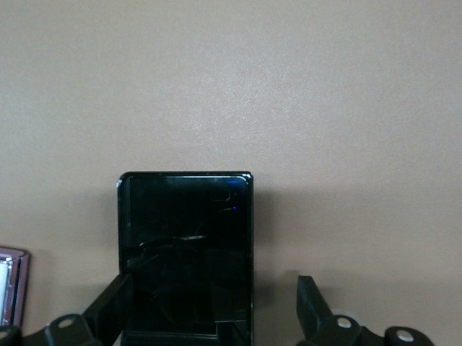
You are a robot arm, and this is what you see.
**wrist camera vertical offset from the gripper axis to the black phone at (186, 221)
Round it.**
Shift 4 centimetres up to line up.

